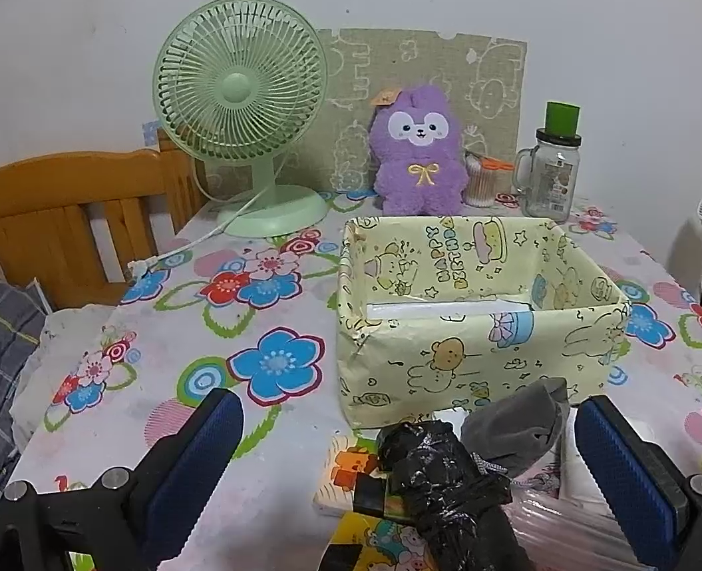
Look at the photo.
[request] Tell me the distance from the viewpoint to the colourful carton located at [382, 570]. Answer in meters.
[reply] Roughly 0.174 meters
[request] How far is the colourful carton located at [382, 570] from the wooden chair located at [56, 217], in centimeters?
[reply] Roughly 90.0 centimeters
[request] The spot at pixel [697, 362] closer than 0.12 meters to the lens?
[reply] No
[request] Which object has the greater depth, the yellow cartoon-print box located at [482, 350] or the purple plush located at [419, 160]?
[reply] The purple plush
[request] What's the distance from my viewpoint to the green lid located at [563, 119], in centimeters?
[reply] Roughly 50.4 centimeters
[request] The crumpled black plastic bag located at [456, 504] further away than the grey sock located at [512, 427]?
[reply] No
